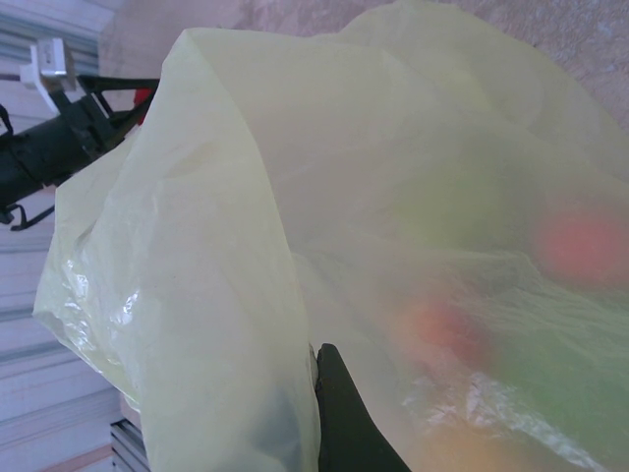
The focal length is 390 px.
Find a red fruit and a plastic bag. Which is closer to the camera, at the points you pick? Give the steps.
Red fruit: pixel (582, 245), depth ≈ 20.7 cm
Plastic bag: pixel (439, 174), depth ≈ 26.1 cm
Depths: 20.7 < 26.1
Closer to the camera: red fruit
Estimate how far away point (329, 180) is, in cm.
30.2
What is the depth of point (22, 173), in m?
0.361
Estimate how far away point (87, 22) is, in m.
0.661
